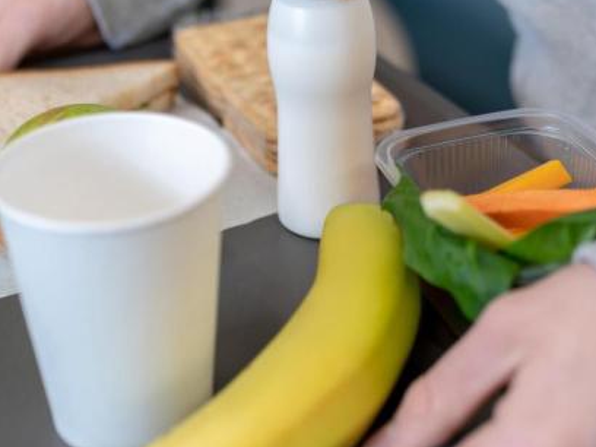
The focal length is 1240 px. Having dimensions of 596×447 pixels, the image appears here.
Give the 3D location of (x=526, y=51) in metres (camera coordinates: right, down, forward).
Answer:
(0.20, -0.15, 1.06)

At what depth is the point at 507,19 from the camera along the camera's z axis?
1.49 meters

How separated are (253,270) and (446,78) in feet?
3.16

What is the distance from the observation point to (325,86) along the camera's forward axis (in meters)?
0.67

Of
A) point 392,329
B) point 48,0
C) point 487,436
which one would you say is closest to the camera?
point 487,436

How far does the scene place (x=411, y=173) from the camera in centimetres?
74

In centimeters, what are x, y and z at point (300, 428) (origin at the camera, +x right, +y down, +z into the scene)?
(0, 9, 55)

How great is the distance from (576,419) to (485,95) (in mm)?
1073

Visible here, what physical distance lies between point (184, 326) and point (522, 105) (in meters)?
0.61

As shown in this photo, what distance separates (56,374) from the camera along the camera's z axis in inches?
23.0

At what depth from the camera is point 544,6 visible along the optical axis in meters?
0.99

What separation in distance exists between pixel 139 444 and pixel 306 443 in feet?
0.29

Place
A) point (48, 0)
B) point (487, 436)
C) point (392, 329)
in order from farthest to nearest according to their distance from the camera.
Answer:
point (48, 0) > point (392, 329) > point (487, 436)

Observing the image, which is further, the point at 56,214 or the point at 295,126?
the point at 295,126

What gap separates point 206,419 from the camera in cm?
55

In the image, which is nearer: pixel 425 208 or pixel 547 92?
pixel 425 208

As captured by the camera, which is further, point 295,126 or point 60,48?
point 60,48

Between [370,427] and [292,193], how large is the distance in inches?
7.2

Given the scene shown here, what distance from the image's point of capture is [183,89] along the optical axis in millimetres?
959

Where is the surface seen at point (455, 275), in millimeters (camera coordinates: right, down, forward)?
(78, 26, 619)

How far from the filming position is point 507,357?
54 cm

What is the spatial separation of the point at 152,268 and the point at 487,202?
0.70ft

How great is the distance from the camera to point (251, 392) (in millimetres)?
565
